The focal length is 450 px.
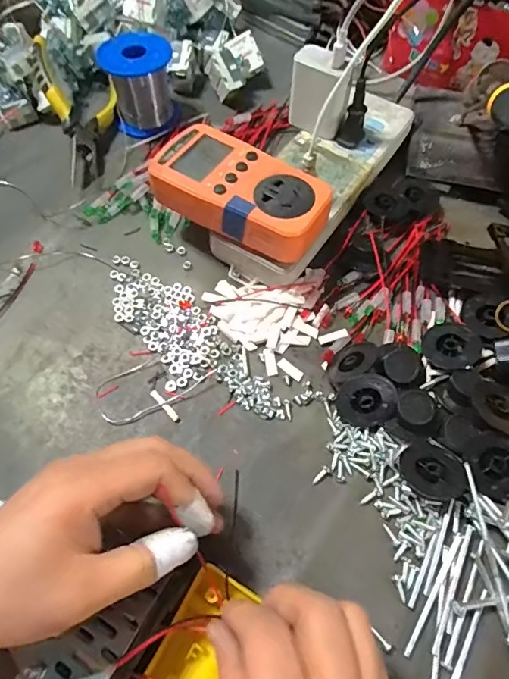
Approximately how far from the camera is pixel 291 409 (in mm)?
308

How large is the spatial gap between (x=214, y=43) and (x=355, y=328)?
37.3 centimetres

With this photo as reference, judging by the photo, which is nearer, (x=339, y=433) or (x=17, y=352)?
(x=339, y=433)

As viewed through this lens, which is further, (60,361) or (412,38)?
(412,38)

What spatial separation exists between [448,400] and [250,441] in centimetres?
14.2

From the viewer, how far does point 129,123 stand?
0.462 metres

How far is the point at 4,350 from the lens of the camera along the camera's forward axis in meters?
0.331

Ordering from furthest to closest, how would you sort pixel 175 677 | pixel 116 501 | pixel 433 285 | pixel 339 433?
pixel 433 285
pixel 339 433
pixel 175 677
pixel 116 501

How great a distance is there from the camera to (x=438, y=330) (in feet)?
1.088

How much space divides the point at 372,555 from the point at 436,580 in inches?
1.45

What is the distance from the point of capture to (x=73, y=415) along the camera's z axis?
30.5 cm

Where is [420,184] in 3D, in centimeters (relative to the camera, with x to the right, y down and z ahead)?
(15.2, -14.2, 41.6)

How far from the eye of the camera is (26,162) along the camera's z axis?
0.434 meters

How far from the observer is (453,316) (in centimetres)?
35.1

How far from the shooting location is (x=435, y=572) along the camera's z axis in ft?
0.853

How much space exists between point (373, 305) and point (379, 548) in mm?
169

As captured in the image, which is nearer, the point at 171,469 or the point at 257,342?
the point at 171,469

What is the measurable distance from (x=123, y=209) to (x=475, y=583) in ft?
1.244

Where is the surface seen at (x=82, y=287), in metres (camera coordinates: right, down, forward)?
(-0.137, -0.041, 0.363)

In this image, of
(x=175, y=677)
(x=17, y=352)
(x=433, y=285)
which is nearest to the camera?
(x=175, y=677)

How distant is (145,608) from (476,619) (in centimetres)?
18.1

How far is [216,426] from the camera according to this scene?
303 mm

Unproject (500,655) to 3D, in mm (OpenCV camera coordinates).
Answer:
(132, 169, 243)
